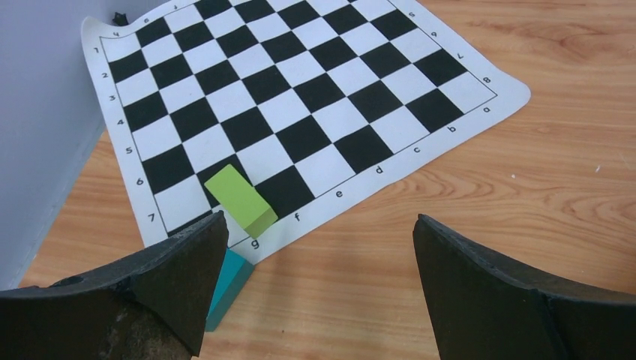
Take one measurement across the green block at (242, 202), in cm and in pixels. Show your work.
True size ≈ 5.5 cm
Edge pixels: (216, 173), (266, 229)
Size in the image = √((266 - 216)² + (229 - 173)²) = 75 px
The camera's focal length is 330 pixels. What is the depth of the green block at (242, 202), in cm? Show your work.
Depth = focal length · true size / size in the image = 330 · 5.5 / 75 = 24.2 cm
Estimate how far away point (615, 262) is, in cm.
21.3
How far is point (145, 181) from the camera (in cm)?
26.8
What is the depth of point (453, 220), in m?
0.23
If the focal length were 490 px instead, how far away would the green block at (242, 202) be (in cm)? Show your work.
Depth = focal length · true size / size in the image = 490 · 5.5 / 75 = 35.9 cm
